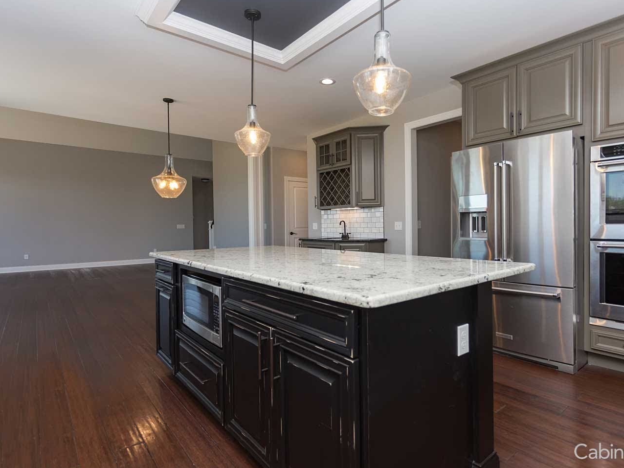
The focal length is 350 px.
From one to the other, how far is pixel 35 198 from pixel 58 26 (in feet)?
24.4

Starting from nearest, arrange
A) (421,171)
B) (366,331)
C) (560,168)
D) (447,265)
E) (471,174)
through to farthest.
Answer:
(366,331) → (447,265) → (560,168) → (471,174) → (421,171)

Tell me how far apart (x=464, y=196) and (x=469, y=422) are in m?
2.05

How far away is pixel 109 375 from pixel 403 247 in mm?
3345

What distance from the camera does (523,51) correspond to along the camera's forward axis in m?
2.70

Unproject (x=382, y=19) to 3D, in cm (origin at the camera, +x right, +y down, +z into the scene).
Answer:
(36, -108, 175)

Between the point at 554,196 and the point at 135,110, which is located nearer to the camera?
the point at 554,196

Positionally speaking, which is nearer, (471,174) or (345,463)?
(345,463)

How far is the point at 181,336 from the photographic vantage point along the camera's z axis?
7.74ft

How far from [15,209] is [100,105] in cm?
569

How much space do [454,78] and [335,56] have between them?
3.93ft

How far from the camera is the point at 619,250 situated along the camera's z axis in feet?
7.52

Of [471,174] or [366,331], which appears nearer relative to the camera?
[366,331]

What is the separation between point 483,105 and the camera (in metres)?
3.01

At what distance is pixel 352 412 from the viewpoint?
42.9 inches

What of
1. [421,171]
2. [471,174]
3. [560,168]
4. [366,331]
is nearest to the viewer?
[366,331]

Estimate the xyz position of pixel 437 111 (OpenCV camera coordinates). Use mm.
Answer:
(1441, -1400, 3935)

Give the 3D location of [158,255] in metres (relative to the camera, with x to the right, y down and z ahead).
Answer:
(-1.13, 0.16, 2.65)

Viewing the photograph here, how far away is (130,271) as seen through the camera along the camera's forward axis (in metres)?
8.49

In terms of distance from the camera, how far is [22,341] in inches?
135

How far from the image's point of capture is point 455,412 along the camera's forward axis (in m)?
1.37

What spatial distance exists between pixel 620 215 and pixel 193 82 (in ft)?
12.7

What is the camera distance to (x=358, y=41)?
2.82 meters
